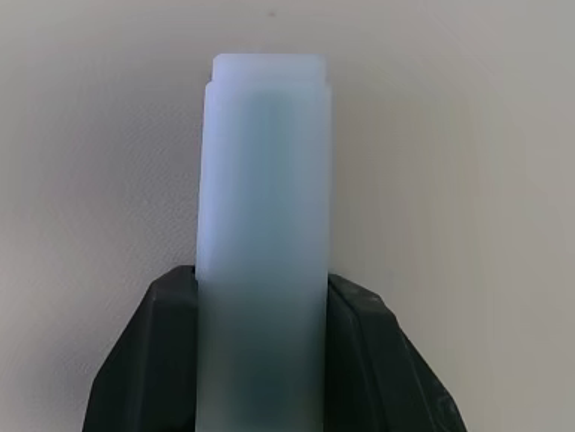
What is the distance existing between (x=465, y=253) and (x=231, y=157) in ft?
0.167

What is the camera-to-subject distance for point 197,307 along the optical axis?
91 mm

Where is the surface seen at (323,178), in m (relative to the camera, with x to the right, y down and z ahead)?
(0.006, -0.007, 0.107)

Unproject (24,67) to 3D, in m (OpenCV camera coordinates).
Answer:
(-0.055, -0.031, 0.121)

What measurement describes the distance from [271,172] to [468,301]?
0.156 feet

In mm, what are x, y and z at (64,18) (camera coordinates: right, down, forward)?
(-47, -42, 124)

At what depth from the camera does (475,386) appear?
117mm

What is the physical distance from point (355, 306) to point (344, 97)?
0.152ft

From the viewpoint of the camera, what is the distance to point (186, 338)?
0.084 meters

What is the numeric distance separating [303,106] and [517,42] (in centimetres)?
5.2

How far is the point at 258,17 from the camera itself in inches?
5.00

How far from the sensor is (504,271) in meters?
0.121

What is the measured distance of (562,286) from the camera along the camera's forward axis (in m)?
0.122

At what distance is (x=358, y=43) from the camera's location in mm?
128

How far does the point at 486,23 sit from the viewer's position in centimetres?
13.1

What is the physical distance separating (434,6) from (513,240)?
5.1cm

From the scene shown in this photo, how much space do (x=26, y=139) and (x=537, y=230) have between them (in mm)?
105

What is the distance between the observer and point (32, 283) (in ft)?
0.371

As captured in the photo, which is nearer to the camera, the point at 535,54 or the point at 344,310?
the point at 344,310
